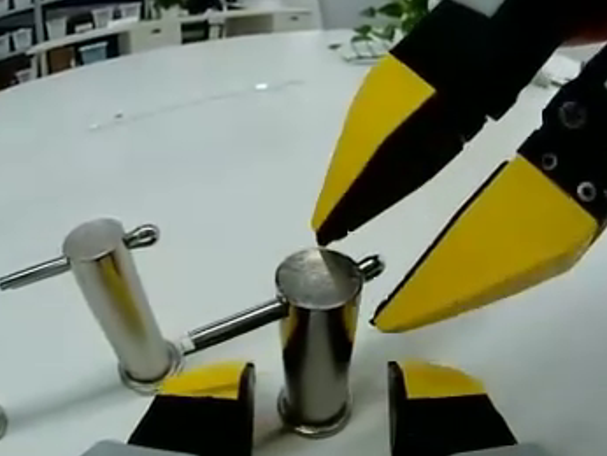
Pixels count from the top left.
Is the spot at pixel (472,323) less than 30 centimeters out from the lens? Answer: yep
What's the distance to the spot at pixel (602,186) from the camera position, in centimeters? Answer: approx. 5.0 centimeters
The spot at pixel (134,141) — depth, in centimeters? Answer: approx. 31.9 centimeters
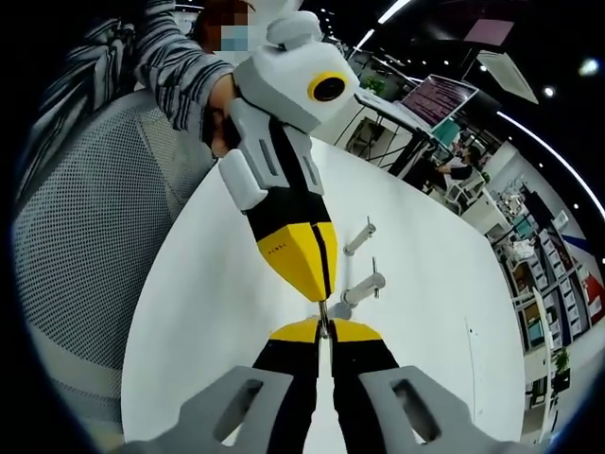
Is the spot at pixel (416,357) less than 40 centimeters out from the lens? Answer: yep
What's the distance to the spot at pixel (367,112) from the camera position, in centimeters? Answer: approx. 157.0 centimeters
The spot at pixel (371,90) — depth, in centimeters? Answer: approx. 211.9 centimeters
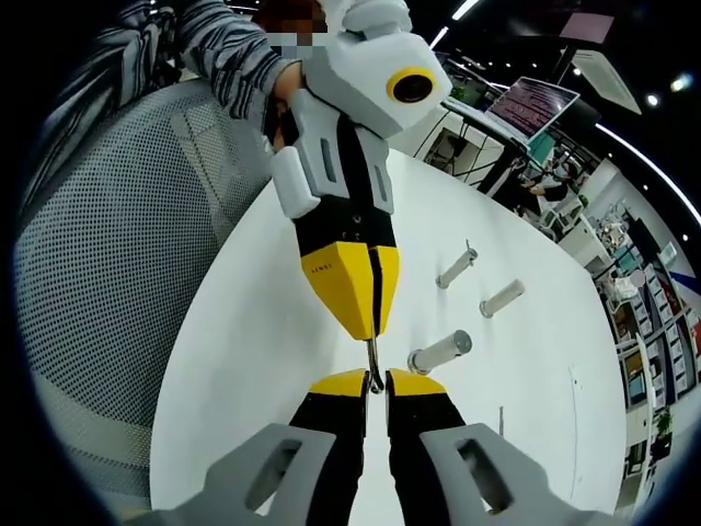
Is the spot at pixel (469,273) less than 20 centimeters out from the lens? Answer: nope
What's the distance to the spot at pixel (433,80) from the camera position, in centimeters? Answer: approx. 9.1 centimeters
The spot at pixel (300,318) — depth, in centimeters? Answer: approx. 19.3 centimeters
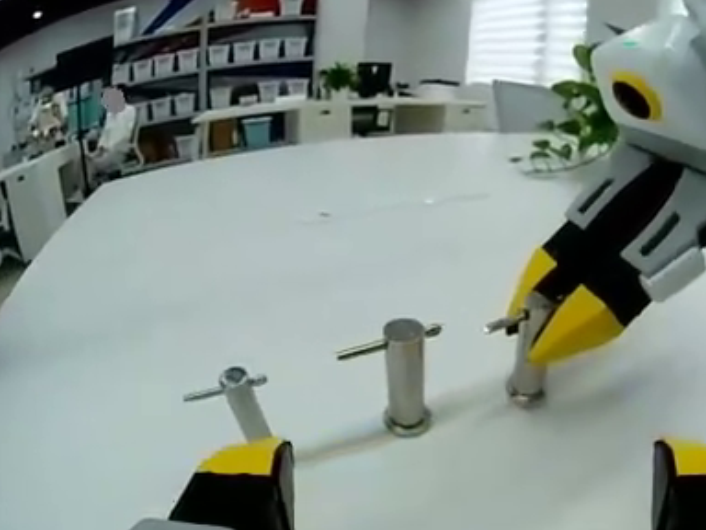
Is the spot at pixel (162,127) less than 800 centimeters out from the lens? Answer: yep
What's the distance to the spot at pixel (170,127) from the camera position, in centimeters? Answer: approx. 443.7 centimeters
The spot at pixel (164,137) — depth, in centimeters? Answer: approx. 446.0 centimeters
